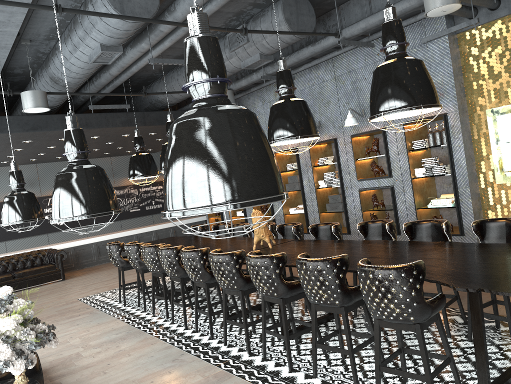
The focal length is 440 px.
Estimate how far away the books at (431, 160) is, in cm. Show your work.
Opposite edges: (421, 160), (439, 159)
True size ≈ 28.5 cm
Apparent size = sqrt((439 - 421)^2 + (160 - 159)^2) = 18 px
Depth = focal length * true size / apparent size = 440 * 28.5 / 18 = 696.7 cm
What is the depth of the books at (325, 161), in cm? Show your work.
Opposite edges: (318, 161), (332, 160)
True size ≈ 29.6 cm
Apparent size = sqrt((332 - 318)^2 + (161 - 160)^2) = 14 px
Depth = focal length * true size / apparent size = 440 * 29.6 / 14 = 930.3 cm
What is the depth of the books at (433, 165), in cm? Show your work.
Opposite edges: (422, 166), (442, 165)
True size ≈ 30.5 cm
Apparent size = sqrt((442 - 422)^2 + (166 - 165)^2) = 20 px
Depth = focal length * true size / apparent size = 440 * 30.5 / 20 = 671.0 cm
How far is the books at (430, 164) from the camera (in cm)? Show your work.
Opposite edges: (422, 164), (439, 164)
True size ≈ 26.8 cm
Apparent size = 439 - 422 = 17 px
Depth = focal length * true size / apparent size = 440 * 26.8 / 17 = 693.6 cm
